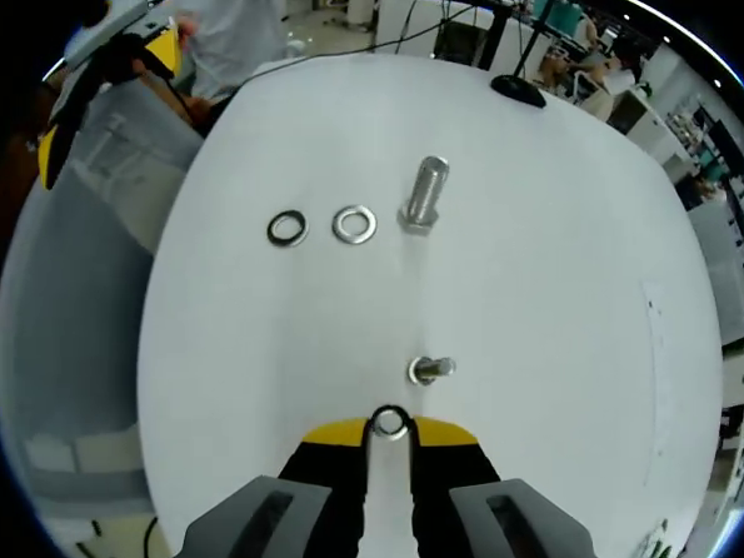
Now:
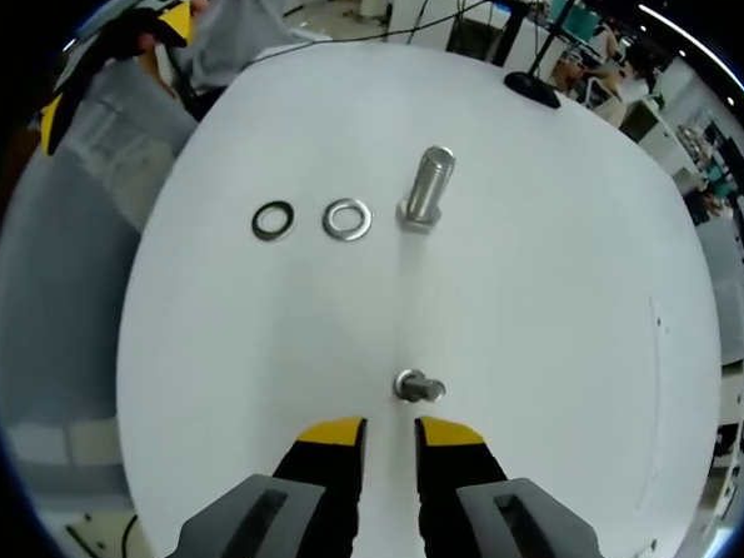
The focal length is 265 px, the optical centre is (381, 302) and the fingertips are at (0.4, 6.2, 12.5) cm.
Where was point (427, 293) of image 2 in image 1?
[430, 287]
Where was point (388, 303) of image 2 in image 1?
[395, 298]
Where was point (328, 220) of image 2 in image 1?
[337, 226]
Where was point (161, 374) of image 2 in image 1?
[182, 378]
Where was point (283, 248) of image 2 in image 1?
[296, 253]
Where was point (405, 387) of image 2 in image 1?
[417, 371]
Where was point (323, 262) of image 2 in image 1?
[333, 265]
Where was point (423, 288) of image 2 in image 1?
[426, 283]
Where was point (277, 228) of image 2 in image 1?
[290, 235]
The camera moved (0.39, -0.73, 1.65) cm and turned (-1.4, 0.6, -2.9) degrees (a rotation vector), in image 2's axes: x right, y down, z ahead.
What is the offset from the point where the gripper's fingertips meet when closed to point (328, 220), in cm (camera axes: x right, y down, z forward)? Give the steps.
Same point in image 1: (337, 226)
Lens distortion: small
With the camera's turn undone = (337, 226) rotated by (1.4, -0.6, 2.9) degrees = (338, 217)
Shift in x = 338 - 328 = 10 px
Pixels from centre = 338 - 381 = -43 px
Depth = (focal length * move right - pixels from centre * move ahead) / shift = (265 * 0.39 - (-43) * 1.65) / 10 = (103.35 - (-70.95)) / 10 = 174.3 / 10 = 17.4 cm
Right of the camera: about -3.7 cm
Down from the camera: about -5.6 cm
From the fingertips = (right, down, depth) - fingertips = (-3.7, -5.6, 17.4) - (0.4, 6.2, 12.5) = (-4.1, -11.8, 4.9) cm
Between the fingers? no
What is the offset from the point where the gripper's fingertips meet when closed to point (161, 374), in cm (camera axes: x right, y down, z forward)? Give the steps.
Same point in image 1: (182, 378)
Lens distortion: too large to triangulate
Estimated depth: about 14.2 cm
Right of the camera: about -16.4 cm
Down from the camera: about 5.4 cm
From the fingertips = (right, down, depth) - fingertips = (-16.4, 5.4, 14.2) - (0.4, 6.2, 12.5) = (-16.8, -0.8, 1.7) cm
Between the fingers? no
